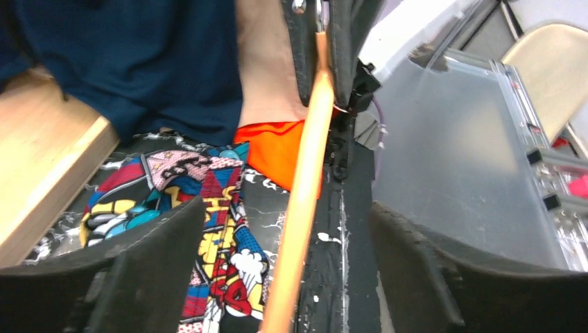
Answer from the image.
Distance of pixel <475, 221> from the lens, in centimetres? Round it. 54 cm.
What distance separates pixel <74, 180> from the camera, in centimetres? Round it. 38 cm.
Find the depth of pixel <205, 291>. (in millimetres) 341 mm.
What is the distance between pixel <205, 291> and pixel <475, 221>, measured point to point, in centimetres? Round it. 48 cm.
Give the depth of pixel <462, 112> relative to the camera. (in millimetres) 683 mm.
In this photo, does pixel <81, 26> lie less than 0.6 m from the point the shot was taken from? Yes.
